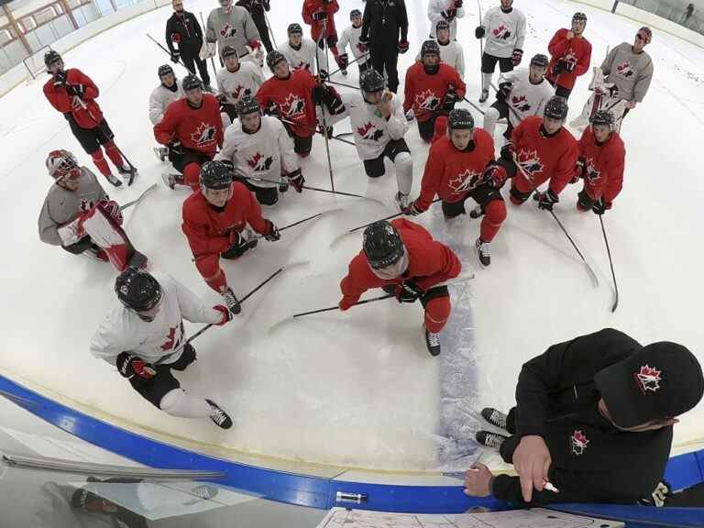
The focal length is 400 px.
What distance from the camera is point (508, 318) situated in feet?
8.53

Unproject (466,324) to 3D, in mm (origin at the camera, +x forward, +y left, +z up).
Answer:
(2600, -744, -392)

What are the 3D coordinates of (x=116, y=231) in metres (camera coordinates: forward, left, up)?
(2.65, 1.56, 0.22)

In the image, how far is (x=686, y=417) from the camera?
7.12ft

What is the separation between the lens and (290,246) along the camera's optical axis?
10.3 ft

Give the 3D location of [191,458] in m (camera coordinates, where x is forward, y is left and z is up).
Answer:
(1.90, 0.77, -0.93)

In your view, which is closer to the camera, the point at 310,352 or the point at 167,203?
the point at 310,352

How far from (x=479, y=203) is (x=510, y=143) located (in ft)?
1.85

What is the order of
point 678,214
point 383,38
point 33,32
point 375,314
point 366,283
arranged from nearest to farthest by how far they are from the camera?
1. point 366,283
2. point 375,314
3. point 678,214
4. point 383,38
5. point 33,32

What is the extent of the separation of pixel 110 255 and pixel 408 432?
2.21m

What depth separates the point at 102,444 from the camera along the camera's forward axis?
6.28 ft

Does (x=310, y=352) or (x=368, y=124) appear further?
(x=368, y=124)

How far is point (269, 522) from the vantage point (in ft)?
4.57

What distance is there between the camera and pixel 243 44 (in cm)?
463

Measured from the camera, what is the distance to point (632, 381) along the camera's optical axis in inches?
38.1

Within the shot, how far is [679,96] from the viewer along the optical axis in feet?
15.0

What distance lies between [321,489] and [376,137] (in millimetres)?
2572

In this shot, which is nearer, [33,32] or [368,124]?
[368,124]

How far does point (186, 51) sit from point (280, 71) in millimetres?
1909

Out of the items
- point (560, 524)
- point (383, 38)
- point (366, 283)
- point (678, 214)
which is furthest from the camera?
point (383, 38)

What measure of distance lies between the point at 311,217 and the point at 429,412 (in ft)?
5.86

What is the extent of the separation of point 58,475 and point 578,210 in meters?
3.55

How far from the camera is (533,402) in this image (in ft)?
4.32
